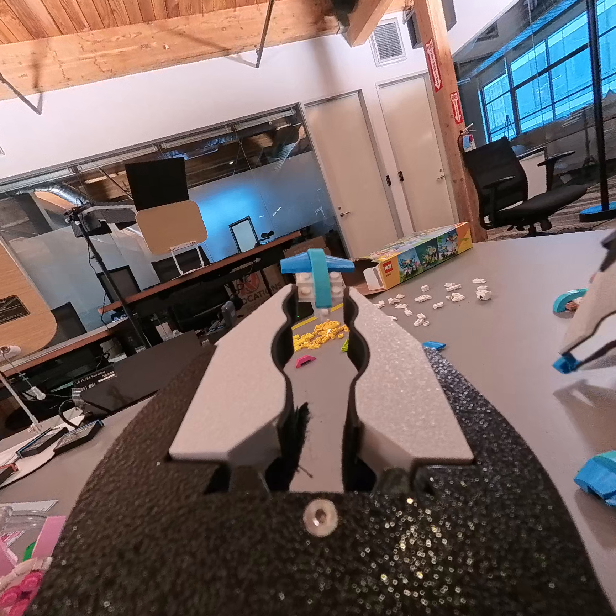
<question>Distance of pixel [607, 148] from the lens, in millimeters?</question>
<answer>4327 millimeters.</answer>
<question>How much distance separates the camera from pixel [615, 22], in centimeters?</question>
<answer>403.7 centimeters.</answer>
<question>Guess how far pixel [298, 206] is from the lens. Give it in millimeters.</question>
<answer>4133 millimeters.</answer>
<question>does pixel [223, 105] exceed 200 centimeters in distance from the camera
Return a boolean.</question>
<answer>True</answer>
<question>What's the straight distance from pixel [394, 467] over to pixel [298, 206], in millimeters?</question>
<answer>4327 millimeters.</answer>
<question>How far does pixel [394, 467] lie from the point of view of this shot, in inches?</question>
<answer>2.5 inches.</answer>
